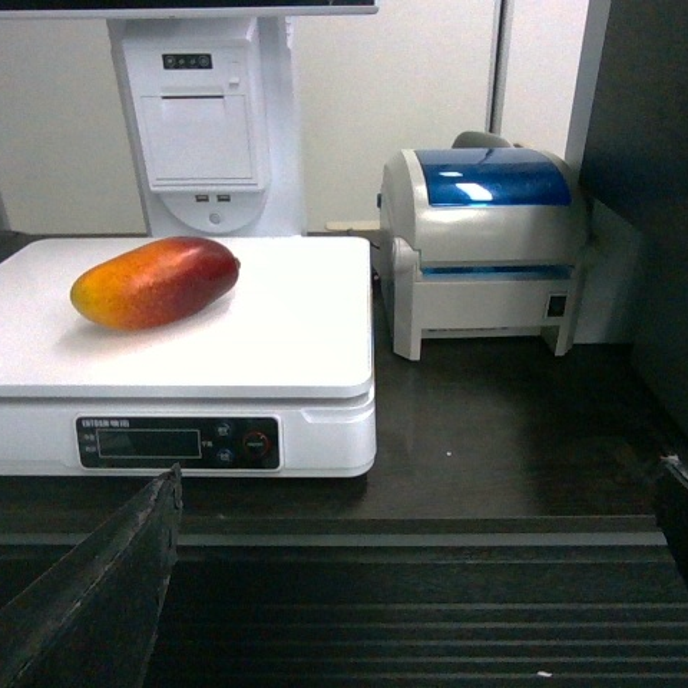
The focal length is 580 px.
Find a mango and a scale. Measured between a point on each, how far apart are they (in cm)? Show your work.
Mango: pixel (155, 283), depth ≈ 40.4 cm
Scale: pixel (248, 330), depth ≈ 42.6 cm
Offset across the image ≈ 6.9 cm
Depth offset = 42.6 - 40.4 = 2.2 cm
Total distance = sqrt(offset across the image^2 + depth offset^2) = sqrt(6.9^2 + 2.2^2) = 7.2 cm
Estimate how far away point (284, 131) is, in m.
0.627
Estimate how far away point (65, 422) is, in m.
0.372
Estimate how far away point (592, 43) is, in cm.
46.8
